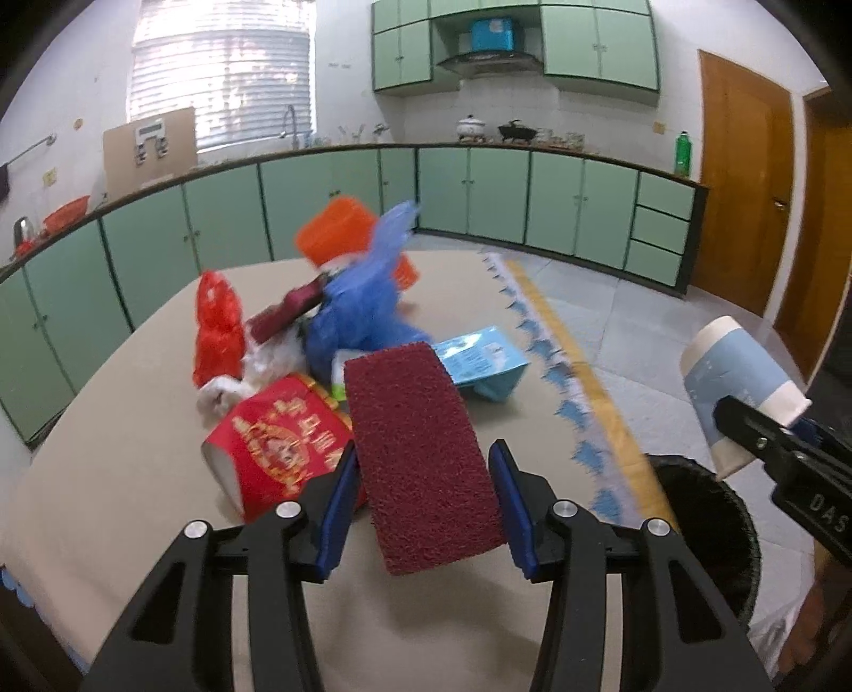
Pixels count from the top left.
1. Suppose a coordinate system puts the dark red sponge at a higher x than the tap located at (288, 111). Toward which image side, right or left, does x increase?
right
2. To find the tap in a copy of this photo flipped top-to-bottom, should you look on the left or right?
left
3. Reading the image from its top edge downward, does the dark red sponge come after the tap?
yes
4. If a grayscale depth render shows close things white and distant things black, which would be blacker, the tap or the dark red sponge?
the tap
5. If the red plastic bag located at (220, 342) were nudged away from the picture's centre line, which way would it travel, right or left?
left
